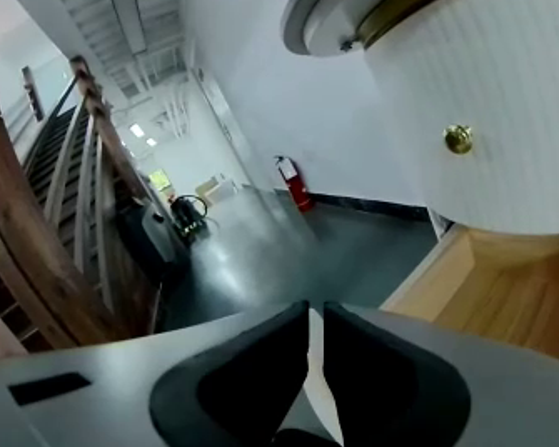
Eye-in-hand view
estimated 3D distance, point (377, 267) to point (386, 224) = 33 cm
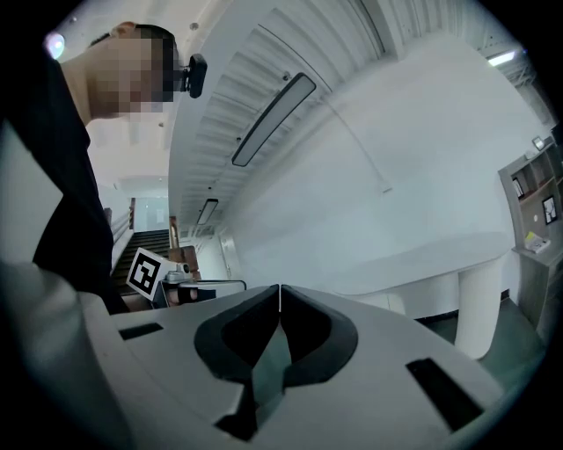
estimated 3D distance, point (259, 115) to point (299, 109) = 53 cm
